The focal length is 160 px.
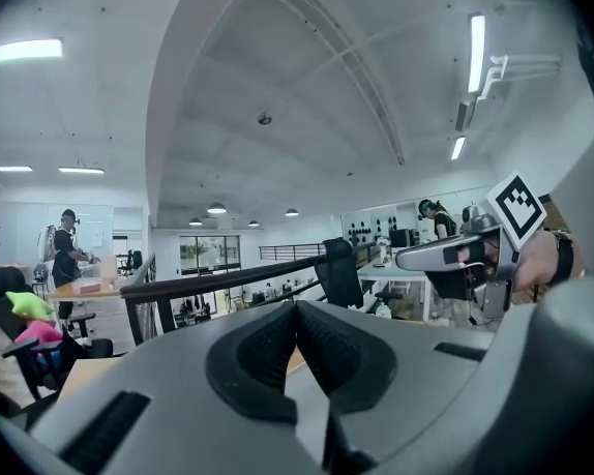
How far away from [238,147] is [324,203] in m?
4.012

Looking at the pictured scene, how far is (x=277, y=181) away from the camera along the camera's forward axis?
5748 mm

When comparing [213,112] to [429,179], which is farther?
[429,179]

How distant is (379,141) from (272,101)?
2.917 m

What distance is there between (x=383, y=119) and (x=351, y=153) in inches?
66.73

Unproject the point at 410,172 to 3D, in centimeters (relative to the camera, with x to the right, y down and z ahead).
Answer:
(386.5, -214.7, 439.7)

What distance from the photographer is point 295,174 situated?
17.372ft

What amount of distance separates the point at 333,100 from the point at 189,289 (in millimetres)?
3323

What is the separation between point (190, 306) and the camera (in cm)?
604.1

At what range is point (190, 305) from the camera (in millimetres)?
6049

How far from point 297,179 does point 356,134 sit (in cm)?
291.3

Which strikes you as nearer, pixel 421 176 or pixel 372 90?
pixel 372 90

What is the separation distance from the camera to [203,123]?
2370 mm

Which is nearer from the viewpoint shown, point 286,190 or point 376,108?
point 376,108

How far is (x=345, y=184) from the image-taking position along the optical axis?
576.2 cm

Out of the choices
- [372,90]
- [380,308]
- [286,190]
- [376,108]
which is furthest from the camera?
[286,190]

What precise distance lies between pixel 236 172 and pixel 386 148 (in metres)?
4.655

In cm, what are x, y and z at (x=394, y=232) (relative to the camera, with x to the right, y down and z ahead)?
(240.1, -10.0, 351.1)

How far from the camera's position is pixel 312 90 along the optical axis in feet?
6.431

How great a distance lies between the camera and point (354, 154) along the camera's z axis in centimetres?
416.1

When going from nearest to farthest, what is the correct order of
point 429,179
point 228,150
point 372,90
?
1. point 372,90
2. point 228,150
3. point 429,179

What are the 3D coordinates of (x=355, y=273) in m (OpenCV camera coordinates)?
(0.548, 0.344, 1.416)

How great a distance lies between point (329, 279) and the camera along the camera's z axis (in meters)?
1.232
